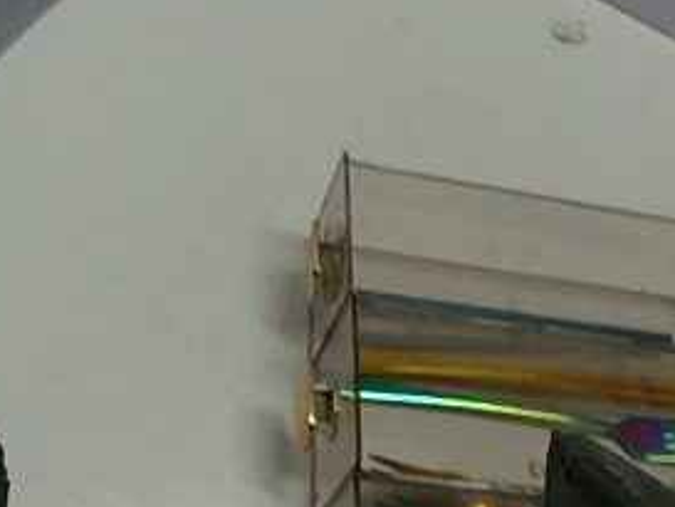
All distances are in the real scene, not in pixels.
The straight-line distance between the point at (154,251) and the point at (63,448) is 11.4 cm.
The point at (154,251) appears at a camera distance of 47.4 cm.
From the viewpoint of this photo, the point at (552,122) is 61.1 cm away.
The 3D distance between the point at (11,110) and the point at (364,181) comes to 18.8 cm.
The camera sees the point at (11,110) at a depth of 50.1 cm.
Measured from the camera, the point at (129,283) is 45.9 cm away.
The nearer to the camera, of the point at (63,448) and the point at (364,181), is the point at (63,448).
A straight line from the point at (552,122) to the point at (147,364) would be 30.9 cm long.
